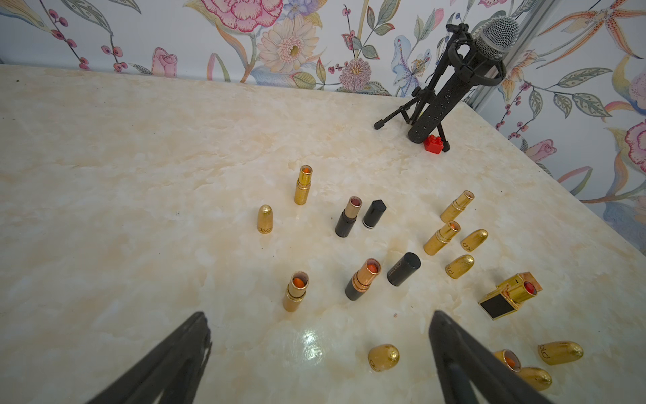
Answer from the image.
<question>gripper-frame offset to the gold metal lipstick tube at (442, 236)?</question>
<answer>right: 16.3 cm, down: 9.2 cm, forward: 18.4 cm</answer>
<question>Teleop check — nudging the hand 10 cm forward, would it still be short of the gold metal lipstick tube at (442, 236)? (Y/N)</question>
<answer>Y</answer>
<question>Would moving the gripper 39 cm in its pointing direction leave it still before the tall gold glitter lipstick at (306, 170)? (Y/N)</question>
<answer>N</answer>
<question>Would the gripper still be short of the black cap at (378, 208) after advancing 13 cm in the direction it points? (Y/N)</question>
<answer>Y</answer>
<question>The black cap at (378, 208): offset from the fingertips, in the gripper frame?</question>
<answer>right: 7.9 cm, down: 6.4 cm, forward: 20.5 cm</answer>
